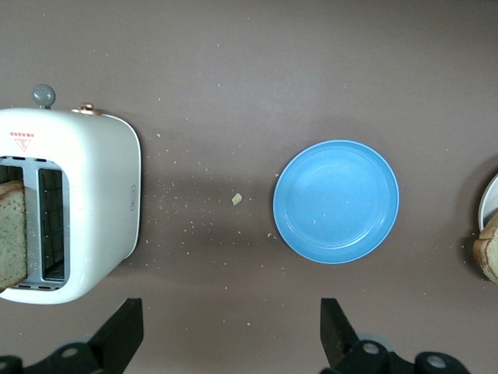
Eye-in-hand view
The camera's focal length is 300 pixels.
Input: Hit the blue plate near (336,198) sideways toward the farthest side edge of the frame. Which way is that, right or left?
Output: Left.
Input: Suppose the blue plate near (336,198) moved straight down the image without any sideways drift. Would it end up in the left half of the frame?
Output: No.
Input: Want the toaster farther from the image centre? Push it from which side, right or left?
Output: Right.
